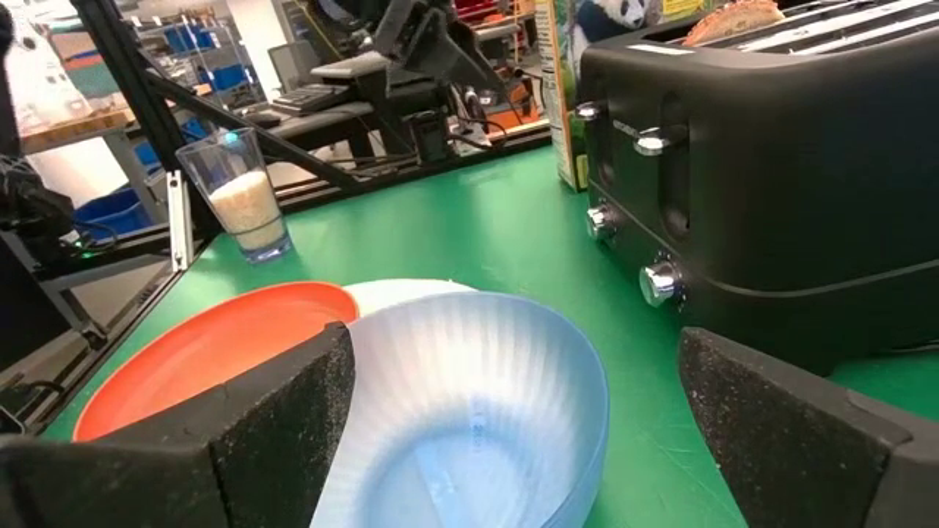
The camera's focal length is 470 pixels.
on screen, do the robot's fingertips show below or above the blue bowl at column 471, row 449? above
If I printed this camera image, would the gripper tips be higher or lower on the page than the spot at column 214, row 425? higher
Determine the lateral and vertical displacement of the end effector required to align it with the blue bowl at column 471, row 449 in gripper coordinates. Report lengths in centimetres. left by 0.9; down by 12.6
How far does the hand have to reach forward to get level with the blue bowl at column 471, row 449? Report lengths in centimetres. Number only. 10.8
